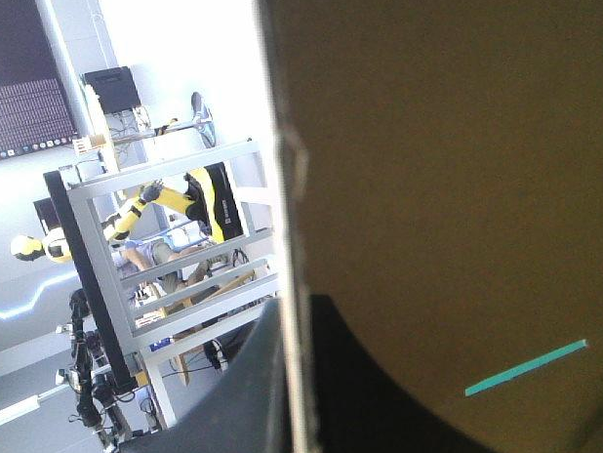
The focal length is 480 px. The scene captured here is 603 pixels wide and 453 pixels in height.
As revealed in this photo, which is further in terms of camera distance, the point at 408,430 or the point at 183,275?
the point at 183,275

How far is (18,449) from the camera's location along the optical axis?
378.7 centimetres

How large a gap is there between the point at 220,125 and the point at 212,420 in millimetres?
3189

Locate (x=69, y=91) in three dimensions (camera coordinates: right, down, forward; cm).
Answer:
(-267.9, -156.8, 553.3)

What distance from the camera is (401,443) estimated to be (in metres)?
0.062

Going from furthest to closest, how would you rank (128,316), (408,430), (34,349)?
1. (34,349)
2. (128,316)
3. (408,430)

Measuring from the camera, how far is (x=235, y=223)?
10.505 feet

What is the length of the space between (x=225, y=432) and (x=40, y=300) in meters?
5.708

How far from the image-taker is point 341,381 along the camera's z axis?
80 mm

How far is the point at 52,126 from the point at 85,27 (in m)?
1.205

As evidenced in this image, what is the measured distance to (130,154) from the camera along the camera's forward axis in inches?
161.47

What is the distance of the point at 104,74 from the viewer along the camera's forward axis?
518.5 centimetres

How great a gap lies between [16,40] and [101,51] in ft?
3.162

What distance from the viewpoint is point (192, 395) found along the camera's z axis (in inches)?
93.46

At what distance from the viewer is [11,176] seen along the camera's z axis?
5.496 meters

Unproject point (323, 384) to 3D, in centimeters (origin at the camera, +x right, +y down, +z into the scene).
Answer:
(0.4, 2.6, 8.3)

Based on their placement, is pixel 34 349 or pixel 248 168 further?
pixel 34 349

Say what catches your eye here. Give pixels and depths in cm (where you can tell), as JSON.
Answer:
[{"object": "white-barred metal rack", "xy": [162, 165], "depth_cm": 182.5}, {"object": "bright pale wall", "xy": [162, 53]}]
